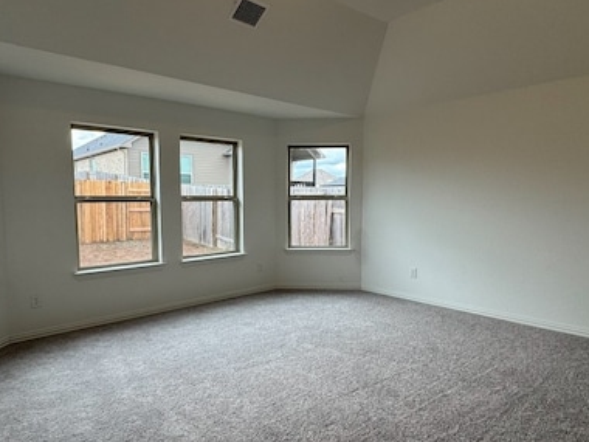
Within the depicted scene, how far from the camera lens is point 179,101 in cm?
441

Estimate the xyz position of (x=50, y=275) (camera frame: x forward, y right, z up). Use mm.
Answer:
(3662, -2269, -511)

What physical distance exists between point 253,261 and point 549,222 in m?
3.35

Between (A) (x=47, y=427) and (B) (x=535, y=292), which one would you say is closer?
(A) (x=47, y=427)

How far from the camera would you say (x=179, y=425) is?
224 cm

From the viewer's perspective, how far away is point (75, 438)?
82.7 inches

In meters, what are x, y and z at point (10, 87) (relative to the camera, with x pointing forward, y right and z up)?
(3.40, -2.42, 1.12)

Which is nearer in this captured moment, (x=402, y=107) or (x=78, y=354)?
(x=78, y=354)

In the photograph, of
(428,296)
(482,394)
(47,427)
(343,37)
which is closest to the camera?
(47,427)

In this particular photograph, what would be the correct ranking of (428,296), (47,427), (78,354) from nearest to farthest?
(47,427) → (78,354) → (428,296)

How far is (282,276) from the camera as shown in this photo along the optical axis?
558 centimetres

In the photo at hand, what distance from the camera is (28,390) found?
260 centimetres

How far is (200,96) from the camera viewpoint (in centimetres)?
419

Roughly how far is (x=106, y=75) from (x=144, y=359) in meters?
2.38

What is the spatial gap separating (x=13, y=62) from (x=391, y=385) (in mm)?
3674

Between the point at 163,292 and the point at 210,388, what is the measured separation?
2.03 m

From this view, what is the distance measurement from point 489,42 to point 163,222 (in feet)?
11.9

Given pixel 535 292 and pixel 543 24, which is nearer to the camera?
pixel 543 24

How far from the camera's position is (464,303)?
4565mm

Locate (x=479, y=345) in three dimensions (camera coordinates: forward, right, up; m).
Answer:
(3.52, 1.61, -1.09)

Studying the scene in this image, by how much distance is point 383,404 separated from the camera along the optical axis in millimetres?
2503

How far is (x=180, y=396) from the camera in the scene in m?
2.57

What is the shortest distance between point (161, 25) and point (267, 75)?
1.16 m
